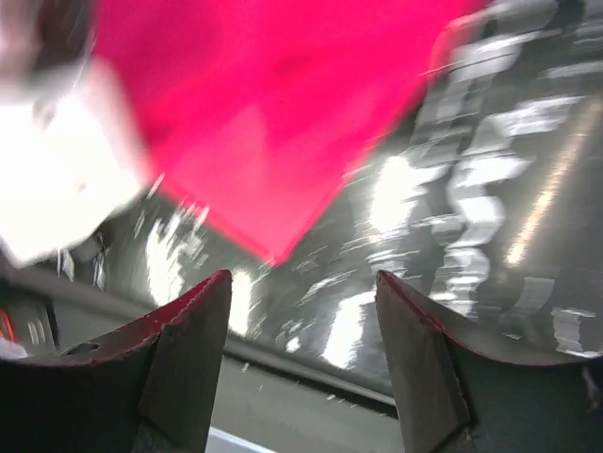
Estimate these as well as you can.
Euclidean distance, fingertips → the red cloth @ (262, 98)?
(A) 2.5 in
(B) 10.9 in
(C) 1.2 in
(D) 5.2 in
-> D
